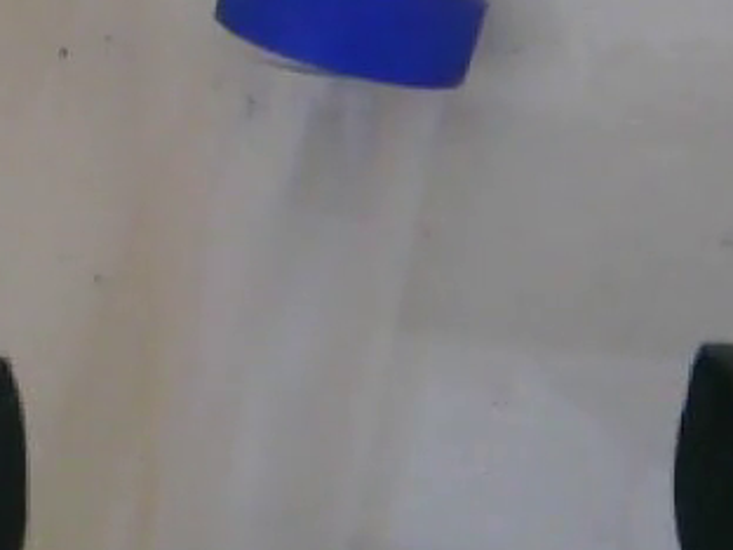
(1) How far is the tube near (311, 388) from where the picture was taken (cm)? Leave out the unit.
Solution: 18.4
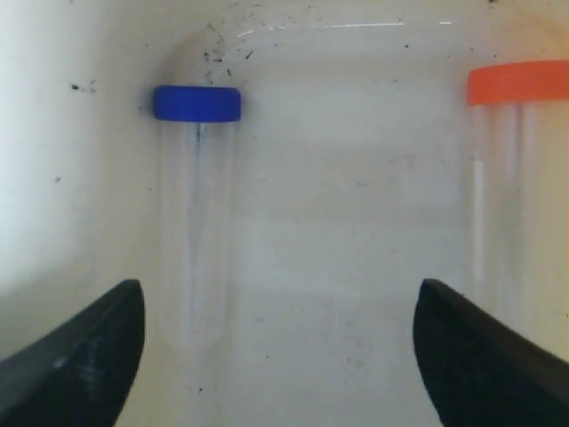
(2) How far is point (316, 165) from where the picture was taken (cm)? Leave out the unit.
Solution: 19.2
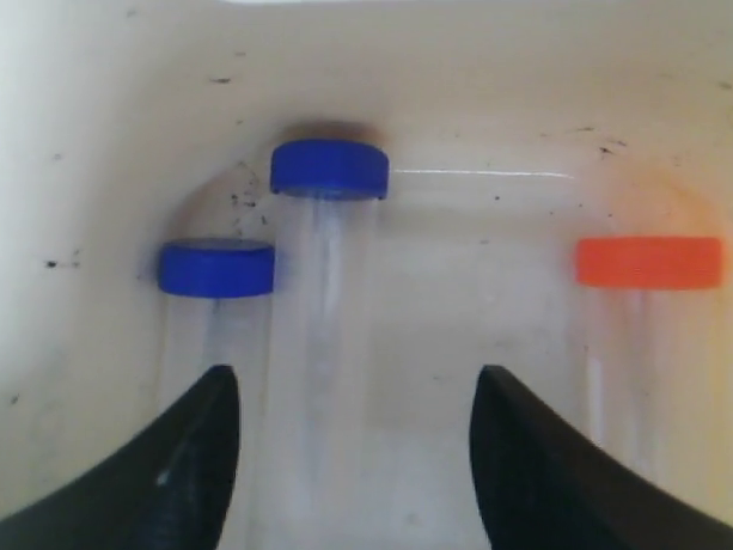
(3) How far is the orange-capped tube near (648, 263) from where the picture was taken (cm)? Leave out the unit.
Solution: 16.1
